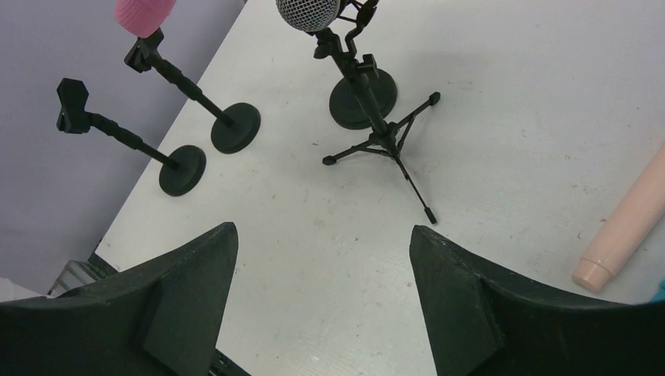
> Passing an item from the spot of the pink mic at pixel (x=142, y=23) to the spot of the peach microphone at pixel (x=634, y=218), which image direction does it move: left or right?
right
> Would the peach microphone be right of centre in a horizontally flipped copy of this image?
no
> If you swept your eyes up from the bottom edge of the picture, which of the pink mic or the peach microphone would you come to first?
the peach microphone
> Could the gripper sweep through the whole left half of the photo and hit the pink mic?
yes
